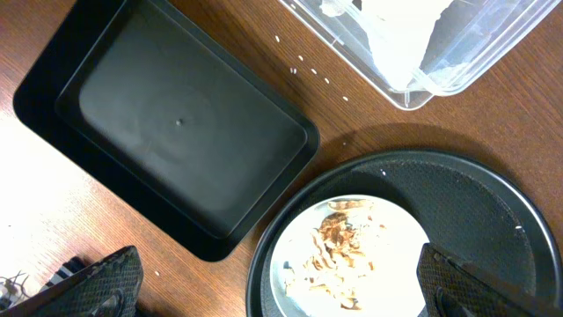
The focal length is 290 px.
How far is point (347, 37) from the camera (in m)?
0.306
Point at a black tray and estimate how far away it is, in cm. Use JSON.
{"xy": [139, 98], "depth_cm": 32.2}
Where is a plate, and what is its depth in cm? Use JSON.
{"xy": [396, 298], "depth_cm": 34.3}
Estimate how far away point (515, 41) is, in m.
0.209
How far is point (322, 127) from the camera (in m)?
0.325
